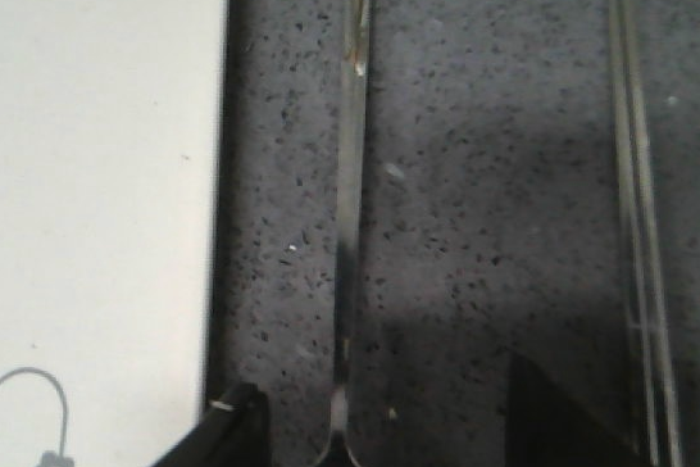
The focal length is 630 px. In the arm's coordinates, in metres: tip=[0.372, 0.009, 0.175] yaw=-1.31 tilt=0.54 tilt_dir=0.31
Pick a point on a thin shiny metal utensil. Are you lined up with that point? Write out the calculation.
Thin shiny metal utensil: at (655, 408)
Spot straight below the gripper: (401, 406)
Error right in the picture ≈ 0.071 m
Error up in the picture ≈ -0.002 m
Picture right, in the arm's axes = (cos(yaw), sin(yaw)) = (cos(-1.31), sin(-1.31)) = (0.258, -0.966)
Picture up, in the arm's axes = (-sin(yaw), cos(yaw)) = (0.966, 0.258)
Move = error right * picture right + error up * picture up = 0.071 * (0.258, -0.966) + (-0.002) * (0.966, 0.258) = (0.016, -0.069) m
New position = tip + move = (0.372, 0.009) + (0.016, -0.069) = (0.388, -0.060) m
Distance to move = sqrt(0.016^2 + (-0.069)^2) = 0.071 m
Lined up (within 0.02 m)? 0.071 >= 0.02, so no
